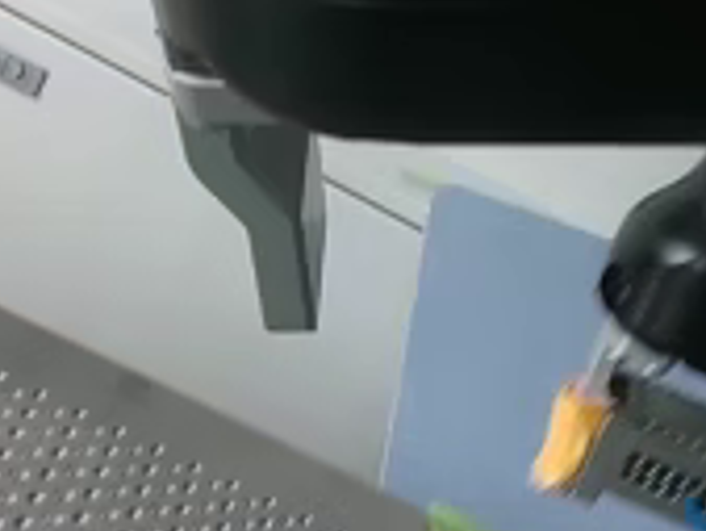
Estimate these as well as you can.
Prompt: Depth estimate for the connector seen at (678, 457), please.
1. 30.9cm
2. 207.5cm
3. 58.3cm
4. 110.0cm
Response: 1. 30.9cm

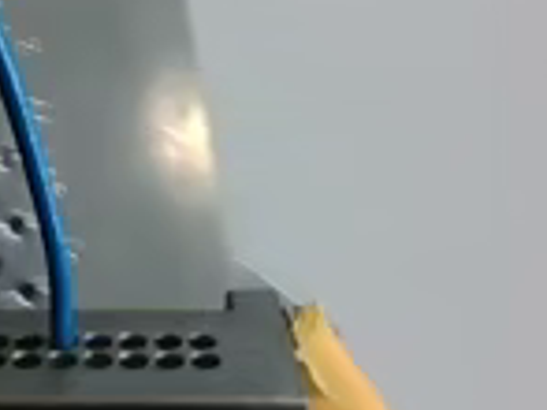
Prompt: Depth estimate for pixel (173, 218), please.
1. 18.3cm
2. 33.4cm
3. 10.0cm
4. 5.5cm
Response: 2. 33.4cm

